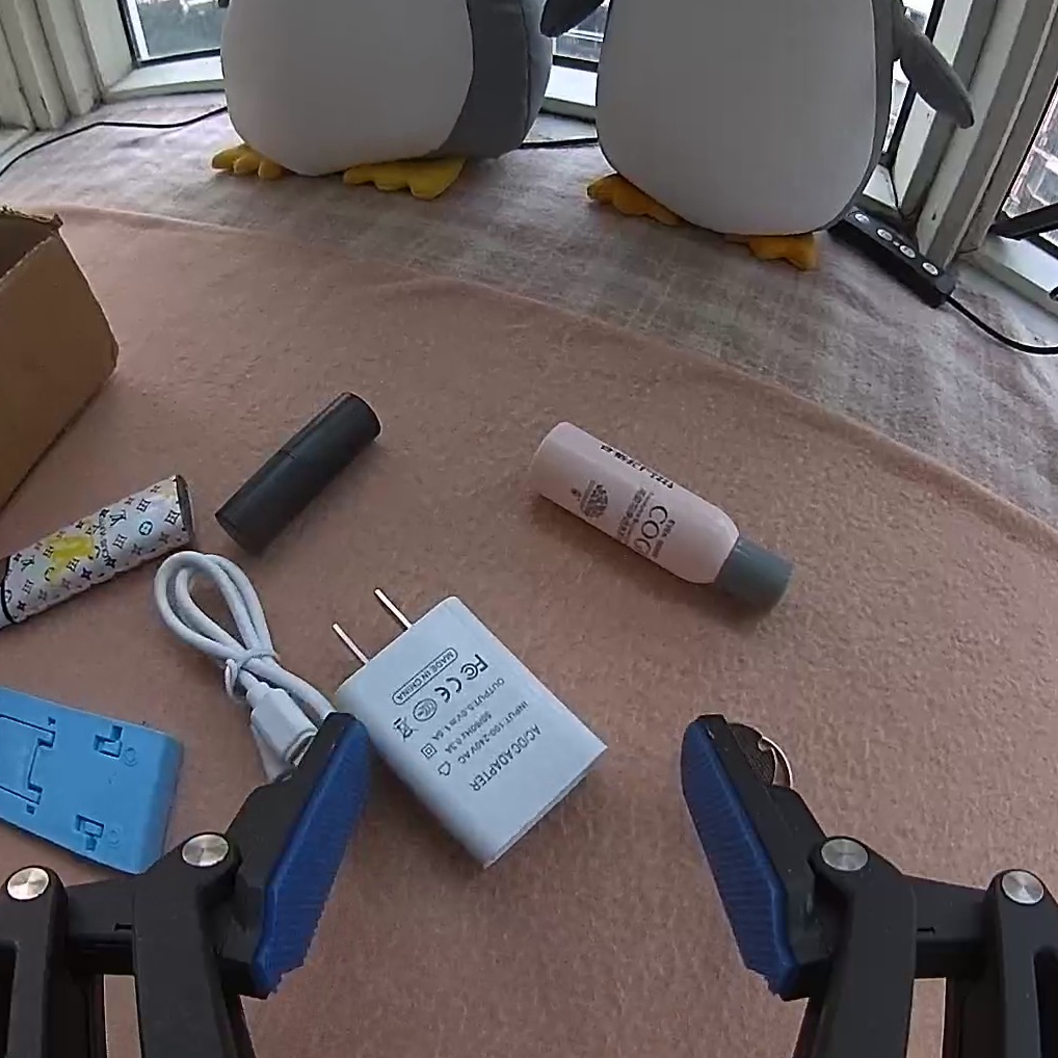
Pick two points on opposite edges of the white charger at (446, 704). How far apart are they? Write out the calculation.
Actual size ≈ 4.6 cm
Endpoints: (388, 643), (548, 810)
Size in the image = √((548 - 388)² + (810 - 643)²) = 231 px
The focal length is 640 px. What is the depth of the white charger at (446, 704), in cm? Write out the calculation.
Distance from the camera = focal length · actual size / size in the image = 640 · 4.6 / 231 = 12.7 cm
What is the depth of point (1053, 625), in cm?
15.7
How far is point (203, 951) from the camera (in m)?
0.054
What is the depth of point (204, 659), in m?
0.150
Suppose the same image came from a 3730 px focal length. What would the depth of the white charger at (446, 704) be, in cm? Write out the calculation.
Distance from the camera = focal length · actual size / size in the image = 3730 · 4.6 / 231 = 74.3 cm
